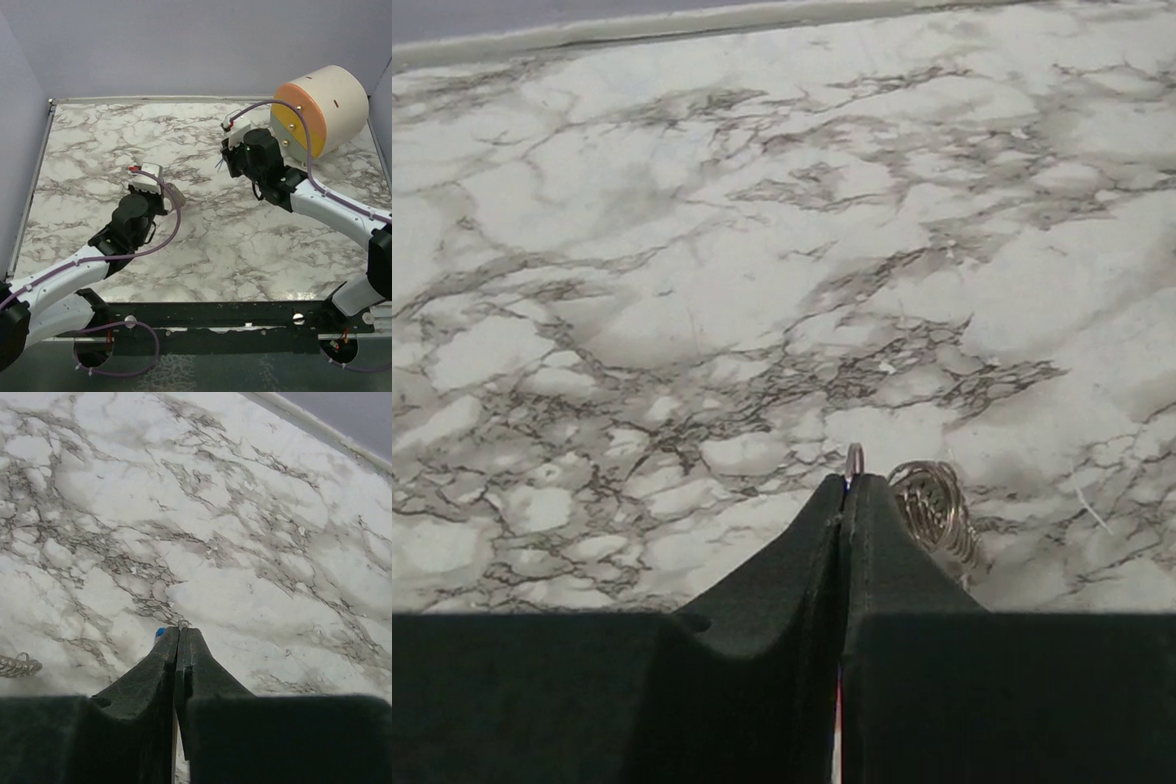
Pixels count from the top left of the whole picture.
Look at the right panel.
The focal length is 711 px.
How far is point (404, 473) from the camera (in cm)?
32.1
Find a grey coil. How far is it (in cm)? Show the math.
Position in the image: (936, 515)
Opposite edges: (916, 461), (948, 556)
Size in pixels = √((948 − 916)² + (556 − 461)²) = 100 px
Actual size ≈ 4.5 cm
Distance from the camera = focal length × actual size / size in pixels = 711 × 4.5 / 100 = 32.0 cm
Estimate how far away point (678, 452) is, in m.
0.332
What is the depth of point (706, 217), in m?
0.410
